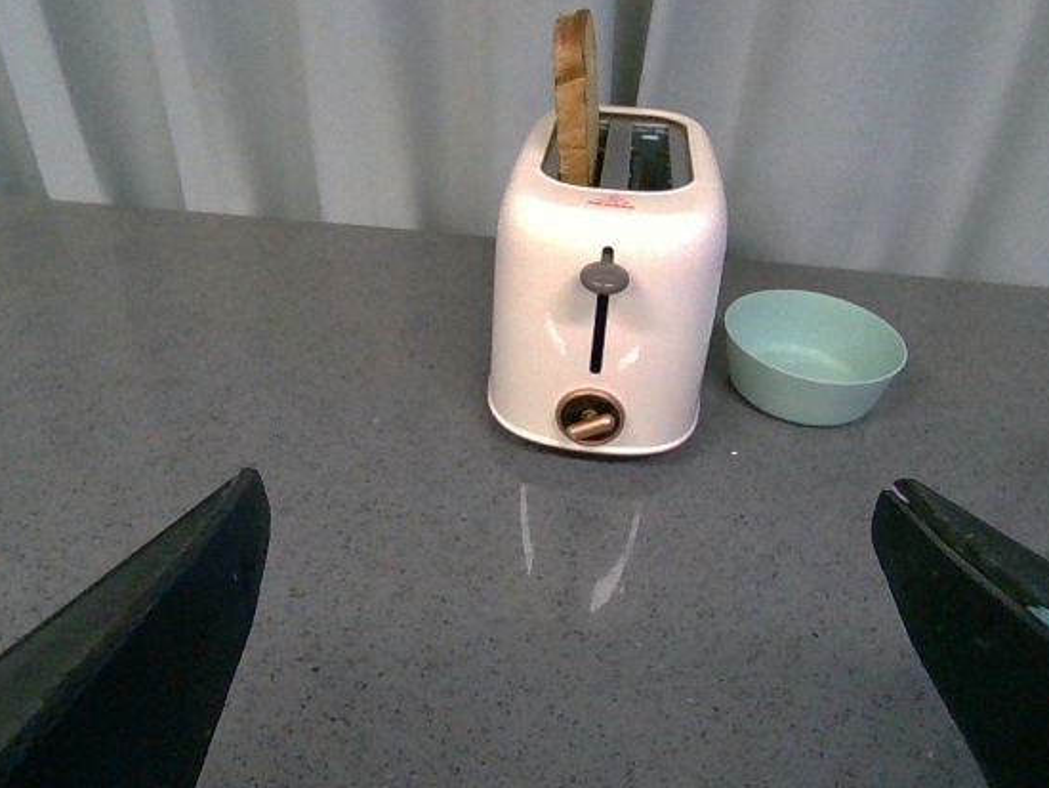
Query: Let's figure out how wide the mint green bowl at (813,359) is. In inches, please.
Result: 4.5
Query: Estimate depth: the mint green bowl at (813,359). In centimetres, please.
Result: 56.9
